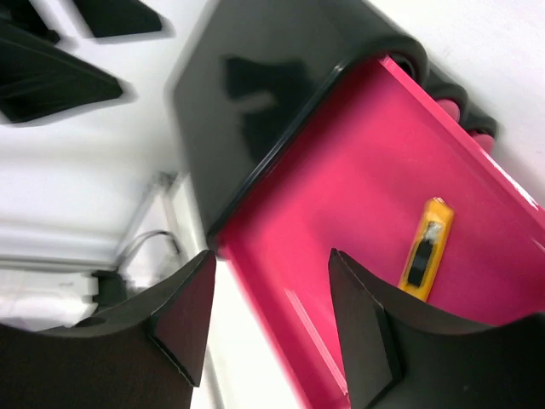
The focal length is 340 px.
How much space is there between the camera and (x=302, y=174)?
0.213m

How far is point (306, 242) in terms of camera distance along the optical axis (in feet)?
0.729

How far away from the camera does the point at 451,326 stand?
0.064 meters

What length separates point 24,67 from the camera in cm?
20.2

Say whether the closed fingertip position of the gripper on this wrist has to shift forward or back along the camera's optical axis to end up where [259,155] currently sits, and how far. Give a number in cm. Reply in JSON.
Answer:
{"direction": "forward", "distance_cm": 5.6}

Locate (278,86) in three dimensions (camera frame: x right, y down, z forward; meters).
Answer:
(0.000, -0.074, 0.202)

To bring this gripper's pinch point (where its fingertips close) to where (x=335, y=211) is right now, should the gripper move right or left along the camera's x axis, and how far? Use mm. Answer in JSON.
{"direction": "right", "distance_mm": 38}

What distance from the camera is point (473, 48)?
0.299 m

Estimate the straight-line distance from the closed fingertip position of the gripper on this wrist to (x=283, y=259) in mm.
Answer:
88

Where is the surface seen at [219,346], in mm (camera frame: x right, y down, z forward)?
(-91, 210, 510)

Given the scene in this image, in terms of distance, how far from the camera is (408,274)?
0.181m

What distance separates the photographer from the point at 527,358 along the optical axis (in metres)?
0.036

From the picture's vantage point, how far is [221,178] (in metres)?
0.235

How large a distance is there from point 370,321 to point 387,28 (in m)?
0.142

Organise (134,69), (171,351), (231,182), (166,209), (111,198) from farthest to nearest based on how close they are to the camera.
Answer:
(111,198) > (166,209) > (134,69) > (231,182) > (171,351)

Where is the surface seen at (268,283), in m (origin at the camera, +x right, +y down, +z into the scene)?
(-0.007, 0.053, 0.240)

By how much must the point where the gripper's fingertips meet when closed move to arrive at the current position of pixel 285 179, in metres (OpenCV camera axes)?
(0.007, -0.040, 0.068)

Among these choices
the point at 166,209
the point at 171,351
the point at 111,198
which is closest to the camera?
the point at 171,351

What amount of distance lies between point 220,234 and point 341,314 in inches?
5.25

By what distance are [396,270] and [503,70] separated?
0.213 m

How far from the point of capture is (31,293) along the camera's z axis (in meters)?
0.448

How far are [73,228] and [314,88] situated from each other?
881 millimetres

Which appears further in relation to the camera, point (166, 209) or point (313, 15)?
point (166, 209)

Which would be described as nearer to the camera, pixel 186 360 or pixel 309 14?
pixel 186 360

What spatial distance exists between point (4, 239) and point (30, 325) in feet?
1.542

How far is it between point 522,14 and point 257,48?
0.740 feet

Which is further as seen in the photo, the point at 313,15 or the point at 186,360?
the point at 313,15
